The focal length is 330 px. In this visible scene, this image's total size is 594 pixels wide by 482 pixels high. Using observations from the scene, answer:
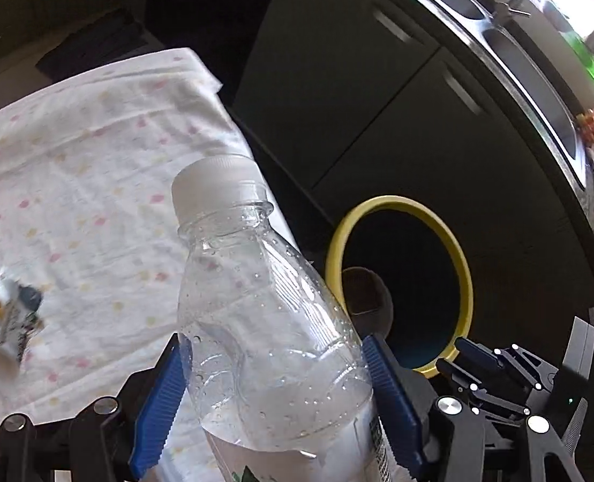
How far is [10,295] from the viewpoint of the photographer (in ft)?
0.551

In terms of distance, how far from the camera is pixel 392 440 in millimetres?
78

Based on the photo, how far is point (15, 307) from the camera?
0.521 ft

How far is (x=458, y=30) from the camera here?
1.521 ft

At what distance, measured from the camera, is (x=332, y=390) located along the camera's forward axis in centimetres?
7.5

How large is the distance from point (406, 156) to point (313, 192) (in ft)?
1.296

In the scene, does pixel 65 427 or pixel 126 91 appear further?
pixel 126 91

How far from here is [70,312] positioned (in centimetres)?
20.0

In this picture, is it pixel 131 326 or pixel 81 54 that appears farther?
pixel 81 54

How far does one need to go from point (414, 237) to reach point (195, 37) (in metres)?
0.987

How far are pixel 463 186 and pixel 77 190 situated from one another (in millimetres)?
691

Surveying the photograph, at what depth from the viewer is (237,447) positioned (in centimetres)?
7.4

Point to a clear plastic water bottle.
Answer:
[275, 367]

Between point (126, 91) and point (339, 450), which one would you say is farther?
point (126, 91)

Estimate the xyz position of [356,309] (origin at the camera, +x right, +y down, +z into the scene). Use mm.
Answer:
(96, 108, 511)

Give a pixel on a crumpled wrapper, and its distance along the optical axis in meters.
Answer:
(2, 307), 0.161 meters

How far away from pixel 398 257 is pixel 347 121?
0.423 metres

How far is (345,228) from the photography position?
37.0 centimetres

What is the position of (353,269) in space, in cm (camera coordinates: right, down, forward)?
(9.1, 4.5, 52.5)
